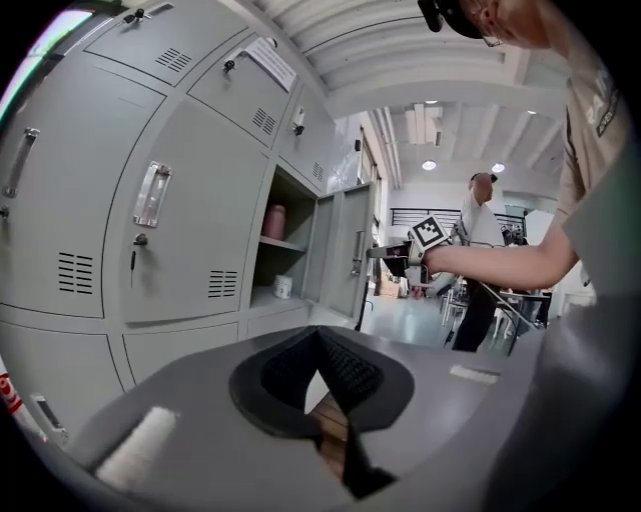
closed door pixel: [190, 230]
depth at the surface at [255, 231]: 36.6 cm
